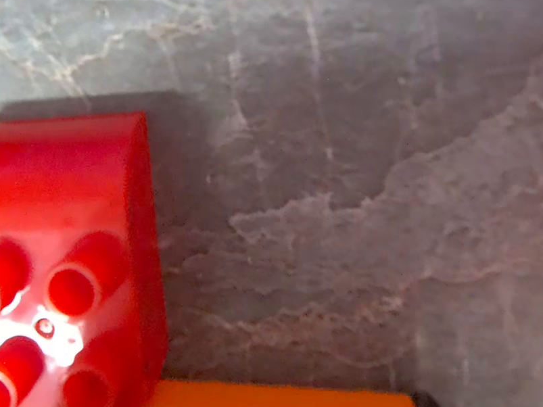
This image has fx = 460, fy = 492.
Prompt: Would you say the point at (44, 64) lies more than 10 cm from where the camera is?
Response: no

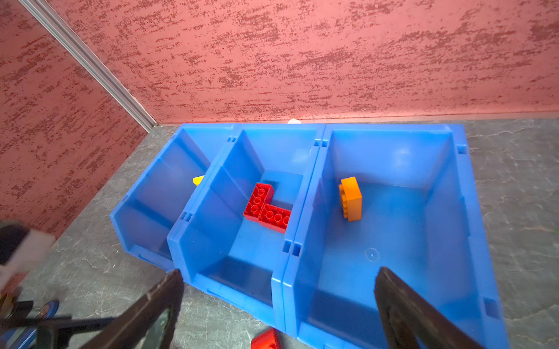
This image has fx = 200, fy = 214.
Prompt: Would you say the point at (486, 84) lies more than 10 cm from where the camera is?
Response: yes

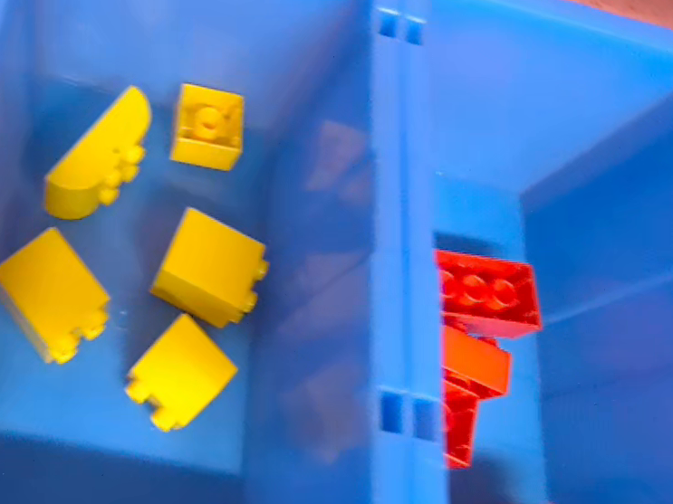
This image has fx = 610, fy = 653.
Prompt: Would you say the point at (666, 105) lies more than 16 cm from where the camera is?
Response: yes

